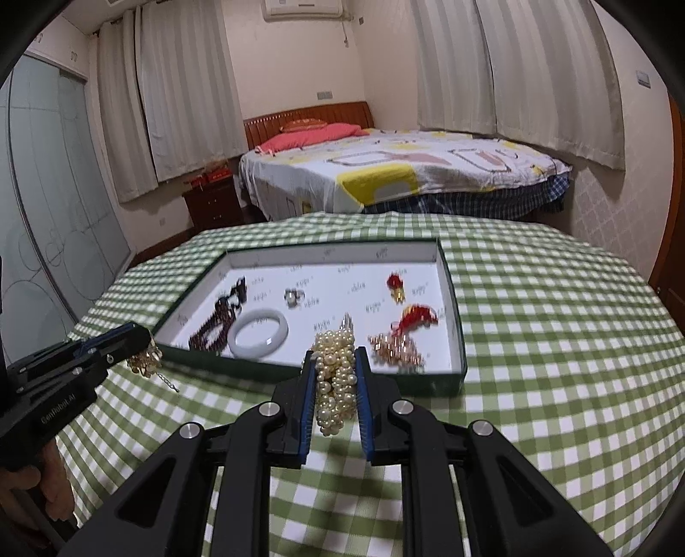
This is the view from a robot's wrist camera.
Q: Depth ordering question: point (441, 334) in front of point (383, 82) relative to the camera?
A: Yes.
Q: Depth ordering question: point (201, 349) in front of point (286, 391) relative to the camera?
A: No.
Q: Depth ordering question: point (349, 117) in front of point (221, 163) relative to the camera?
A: No.
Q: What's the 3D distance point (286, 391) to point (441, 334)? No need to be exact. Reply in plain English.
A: I'd say 0.2 m.
